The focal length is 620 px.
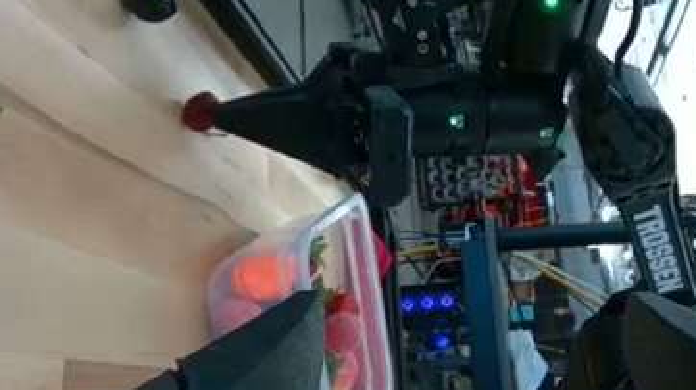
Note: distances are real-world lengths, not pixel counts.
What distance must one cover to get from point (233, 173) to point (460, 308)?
0.788 m

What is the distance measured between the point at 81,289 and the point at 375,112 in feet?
0.534

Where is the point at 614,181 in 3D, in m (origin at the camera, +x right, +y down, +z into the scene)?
(0.171, -0.009, 0.382)

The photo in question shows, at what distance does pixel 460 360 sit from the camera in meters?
1.062

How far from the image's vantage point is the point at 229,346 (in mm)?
84

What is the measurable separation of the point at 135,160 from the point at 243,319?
110mm

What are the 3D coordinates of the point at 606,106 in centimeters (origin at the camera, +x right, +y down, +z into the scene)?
(15.3, -5.2, 35.3)

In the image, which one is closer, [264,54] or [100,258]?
[100,258]

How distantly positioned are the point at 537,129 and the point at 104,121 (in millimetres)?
231

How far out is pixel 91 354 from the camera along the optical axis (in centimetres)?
27.0

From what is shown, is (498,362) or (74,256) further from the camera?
(498,362)

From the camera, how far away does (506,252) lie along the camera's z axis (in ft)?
3.989

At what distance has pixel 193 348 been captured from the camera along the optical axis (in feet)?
1.143

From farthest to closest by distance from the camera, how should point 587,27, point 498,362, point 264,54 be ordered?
point 498,362
point 264,54
point 587,27

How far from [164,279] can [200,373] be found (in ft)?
0.878

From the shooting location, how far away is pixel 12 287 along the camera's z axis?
0.776 feet

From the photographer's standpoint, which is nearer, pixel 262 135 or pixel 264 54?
pixel 262 135

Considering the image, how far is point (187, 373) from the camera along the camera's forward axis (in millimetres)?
75

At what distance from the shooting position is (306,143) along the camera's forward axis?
0.362m

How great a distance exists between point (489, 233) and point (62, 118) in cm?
96.3

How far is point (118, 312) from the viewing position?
289 mm

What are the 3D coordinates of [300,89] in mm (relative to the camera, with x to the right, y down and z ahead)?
(-25, -60, 361)

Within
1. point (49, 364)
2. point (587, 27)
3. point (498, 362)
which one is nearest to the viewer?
point (49, 364)
